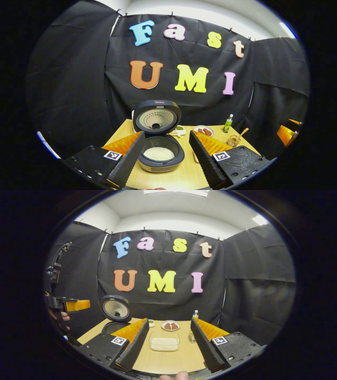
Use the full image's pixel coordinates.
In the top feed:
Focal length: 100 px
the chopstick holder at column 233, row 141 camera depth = 46.3 centimeters
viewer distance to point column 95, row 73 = 65.9 centimeters
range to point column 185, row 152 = 48.1 centimeters
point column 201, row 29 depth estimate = 75.7 centimeters
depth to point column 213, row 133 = 67.2 centimeters
